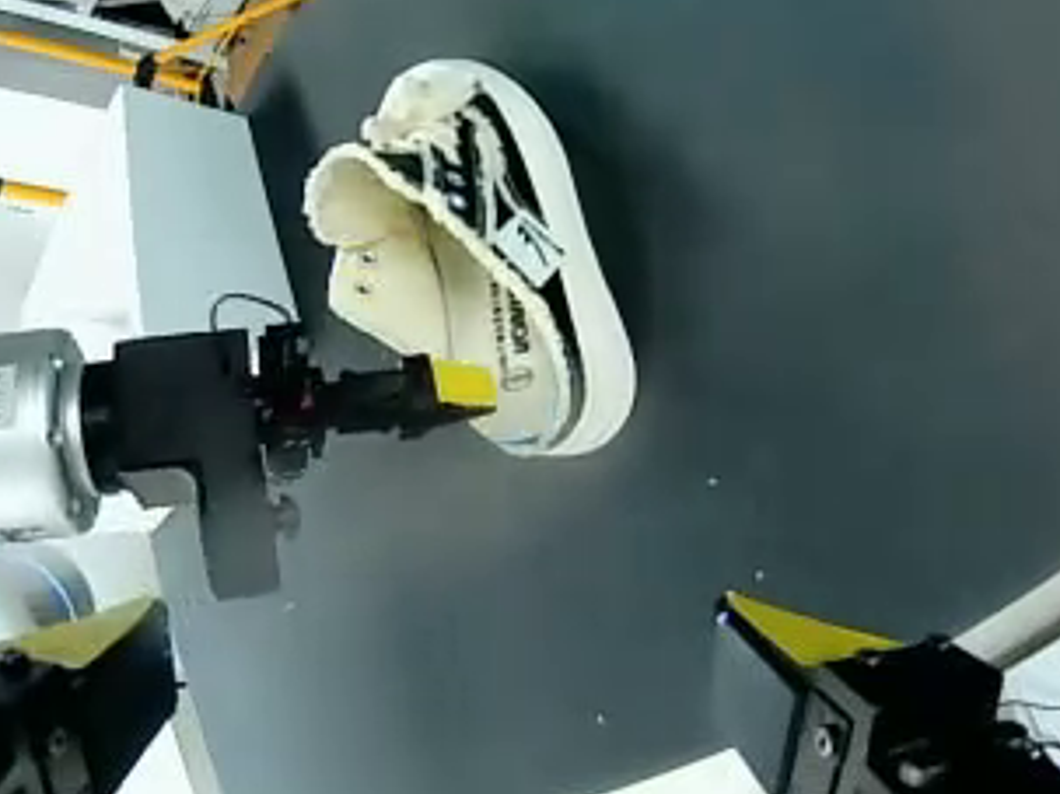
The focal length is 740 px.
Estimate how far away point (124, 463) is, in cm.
28.3
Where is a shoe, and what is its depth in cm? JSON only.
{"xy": [463, 239], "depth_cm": 34.7}
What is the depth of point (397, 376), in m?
0.34
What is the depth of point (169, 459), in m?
0.28
